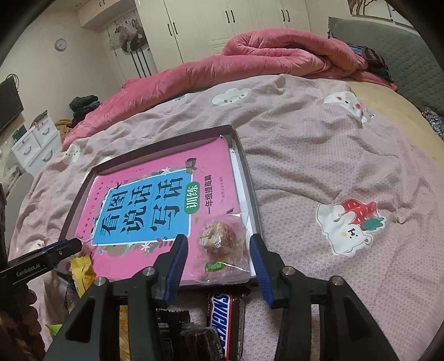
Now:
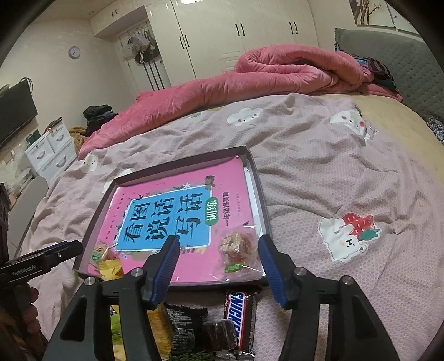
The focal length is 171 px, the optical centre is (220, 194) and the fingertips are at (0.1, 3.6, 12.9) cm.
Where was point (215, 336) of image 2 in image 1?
[195, 349]
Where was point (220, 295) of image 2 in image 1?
[201, 297]
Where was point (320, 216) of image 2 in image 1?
[318, 201]
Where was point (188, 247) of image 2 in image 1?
[165, 240]
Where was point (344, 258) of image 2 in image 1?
[348, 251]
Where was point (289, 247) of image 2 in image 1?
[282, 238]
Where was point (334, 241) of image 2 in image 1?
[335, 231]
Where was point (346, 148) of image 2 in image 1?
[343, 129]
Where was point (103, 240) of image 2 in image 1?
[80, 234]
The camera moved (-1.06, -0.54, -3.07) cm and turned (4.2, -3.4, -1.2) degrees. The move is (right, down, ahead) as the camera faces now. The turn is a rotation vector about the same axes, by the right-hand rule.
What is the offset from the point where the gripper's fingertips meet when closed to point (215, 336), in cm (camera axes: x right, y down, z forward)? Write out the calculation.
Match in image 1: (195, 349)
Lens distortion: too large to triangulate
Depth by eye ~ 10.3 cm
Right of the camera ~ -0.3 cm
Down from the camera ~ 11.6 cm
From the fingertips = (right, down, depth) - fingertips = (-0.3, 11.6, 10.3) - (0.1, 3.6, 12.9) = (-0.4, 8.0, -2.6) cm
Would closing now pinch that exact spot? no
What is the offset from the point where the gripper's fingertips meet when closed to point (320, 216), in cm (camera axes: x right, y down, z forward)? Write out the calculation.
Match in image 1: (318, 201)
Lens distortion: too large to triangulate
Depth by eye ~ 19.7 cm
Right of the camera ~ 13.4 cm
Down from the camera ~ 2.9 cm
From the fingertips = (right, down, depth) - fingertips = (13.4, 2.9, 19.7) - (0.1, 3.6, 12.9) = (13.3, -0.7, 6.8) cm
Would closing now pinch that exact spot? no
